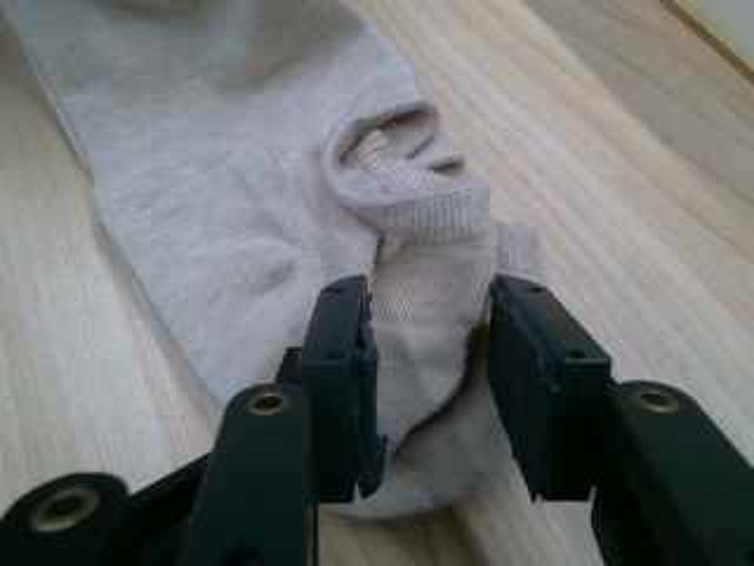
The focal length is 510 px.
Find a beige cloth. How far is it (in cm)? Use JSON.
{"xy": [246, 112], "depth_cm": 13.6}
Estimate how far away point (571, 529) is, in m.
0.103
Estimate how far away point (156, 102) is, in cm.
13.9
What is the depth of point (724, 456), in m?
0.056
